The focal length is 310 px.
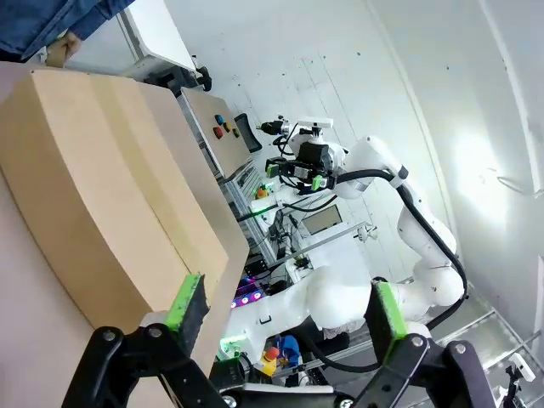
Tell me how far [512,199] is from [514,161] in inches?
14.49

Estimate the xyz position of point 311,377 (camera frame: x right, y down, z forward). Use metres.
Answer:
(0.157, 0.680, 1.105)

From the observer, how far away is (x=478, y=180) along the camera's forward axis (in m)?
2.513

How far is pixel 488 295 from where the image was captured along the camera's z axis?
2916 millimetres

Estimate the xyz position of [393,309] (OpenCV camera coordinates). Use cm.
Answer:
(5.0, 4.2, 11.6)

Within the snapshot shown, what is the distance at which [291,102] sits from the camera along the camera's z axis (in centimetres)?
308.7

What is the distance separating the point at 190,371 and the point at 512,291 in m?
3.400

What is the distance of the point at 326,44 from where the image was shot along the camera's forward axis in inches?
113.19

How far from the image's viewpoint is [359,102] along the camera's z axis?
10.210 feet

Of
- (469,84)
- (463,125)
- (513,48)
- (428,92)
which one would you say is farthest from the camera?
(428,92)

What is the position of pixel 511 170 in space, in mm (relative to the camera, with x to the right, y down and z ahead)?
(1889, -301, 1904)

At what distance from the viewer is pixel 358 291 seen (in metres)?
0.779

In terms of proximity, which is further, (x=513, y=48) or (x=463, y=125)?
(x=463, y=125)

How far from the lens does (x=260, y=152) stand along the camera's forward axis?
3.203m

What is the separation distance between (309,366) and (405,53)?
313.7cm

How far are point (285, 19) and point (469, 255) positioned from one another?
346.9 cm

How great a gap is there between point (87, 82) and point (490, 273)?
3708mm

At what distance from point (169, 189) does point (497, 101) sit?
2.386 metres

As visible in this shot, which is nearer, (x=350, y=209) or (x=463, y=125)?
(x=463, y=125)

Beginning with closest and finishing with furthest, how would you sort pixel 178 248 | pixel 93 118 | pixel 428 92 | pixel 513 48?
1. pixel 93 118
2. pixel 178 248
3. pixel 513 48
4. pixel 428 92

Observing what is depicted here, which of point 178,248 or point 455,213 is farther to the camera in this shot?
point 455,213

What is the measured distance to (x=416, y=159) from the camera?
11.049 ft

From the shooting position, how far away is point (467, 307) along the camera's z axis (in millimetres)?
2940
